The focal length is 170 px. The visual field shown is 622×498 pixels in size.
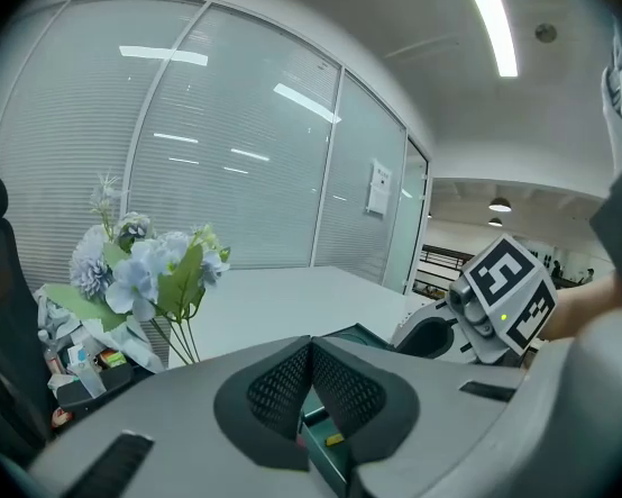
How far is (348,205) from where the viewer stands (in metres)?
1.32

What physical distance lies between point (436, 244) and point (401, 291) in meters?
2.52

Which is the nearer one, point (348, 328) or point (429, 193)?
point (348, 328)

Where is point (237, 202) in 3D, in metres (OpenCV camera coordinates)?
(-0.391, -0.245, 0.846)

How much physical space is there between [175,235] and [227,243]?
0.78 meters

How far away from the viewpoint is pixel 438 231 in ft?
12.85

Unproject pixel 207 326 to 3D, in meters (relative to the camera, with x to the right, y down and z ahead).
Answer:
(-0.291, 0.217, 0.410)

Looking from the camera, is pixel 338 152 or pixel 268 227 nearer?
pixel 268 227

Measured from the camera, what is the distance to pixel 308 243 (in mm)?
1166

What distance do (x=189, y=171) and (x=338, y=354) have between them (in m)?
0.95

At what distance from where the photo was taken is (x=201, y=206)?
0.74 meters

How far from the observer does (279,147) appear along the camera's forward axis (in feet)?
2.95

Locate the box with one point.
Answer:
[327,456]

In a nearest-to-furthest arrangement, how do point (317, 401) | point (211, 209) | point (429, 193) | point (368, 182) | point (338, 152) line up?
point (317, 401), point (211, 209), point (338, 152), point (368, 182), point (429, 193)

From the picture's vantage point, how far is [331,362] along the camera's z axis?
2.98 inches

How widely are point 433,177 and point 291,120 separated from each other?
2.55 meters

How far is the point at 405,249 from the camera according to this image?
2.23 meters

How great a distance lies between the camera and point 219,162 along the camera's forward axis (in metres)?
0.74
